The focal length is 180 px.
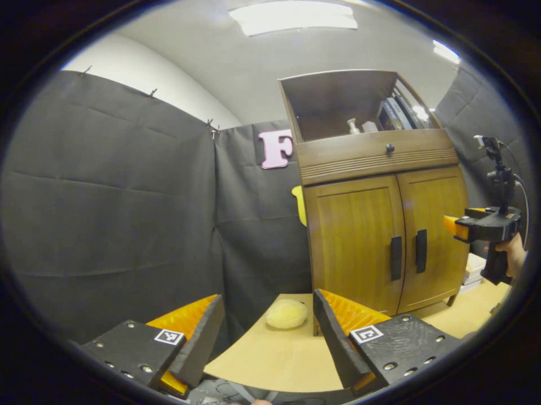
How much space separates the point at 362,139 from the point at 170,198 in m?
0.932

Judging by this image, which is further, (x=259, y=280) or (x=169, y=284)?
(x=259, y=280)

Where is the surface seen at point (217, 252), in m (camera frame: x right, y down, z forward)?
(-0.330, 0.356, 1.059)

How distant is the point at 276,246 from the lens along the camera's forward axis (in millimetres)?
1079

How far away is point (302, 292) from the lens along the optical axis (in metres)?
1.007

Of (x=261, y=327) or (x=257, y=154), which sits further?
(x=257, y=154)

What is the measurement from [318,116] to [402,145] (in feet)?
2.077

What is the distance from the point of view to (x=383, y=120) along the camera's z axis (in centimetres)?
69.7

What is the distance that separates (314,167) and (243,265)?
844 millimetres

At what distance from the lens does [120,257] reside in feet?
1.729

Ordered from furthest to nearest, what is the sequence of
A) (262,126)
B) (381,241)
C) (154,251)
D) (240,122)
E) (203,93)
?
(240,122) → (203,93) → (262,126) → (154,251) → (381,241)

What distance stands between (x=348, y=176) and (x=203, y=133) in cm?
119.8

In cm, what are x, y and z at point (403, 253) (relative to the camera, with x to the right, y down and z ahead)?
(40.9, 17.5, 42.4)

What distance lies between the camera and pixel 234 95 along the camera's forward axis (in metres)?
2.141

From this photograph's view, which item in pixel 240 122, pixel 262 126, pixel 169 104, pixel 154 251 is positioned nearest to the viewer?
pixel 154 251

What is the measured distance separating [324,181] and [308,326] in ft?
2.036

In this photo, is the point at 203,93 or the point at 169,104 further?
the point at 203,93

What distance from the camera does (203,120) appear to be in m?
1.346

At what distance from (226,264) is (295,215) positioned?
570 mm

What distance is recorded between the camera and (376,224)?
0.467 m

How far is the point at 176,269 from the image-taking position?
75.6 cm

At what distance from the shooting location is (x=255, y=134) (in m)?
1.272

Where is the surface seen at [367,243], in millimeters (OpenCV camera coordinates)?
(289, 136, 467)
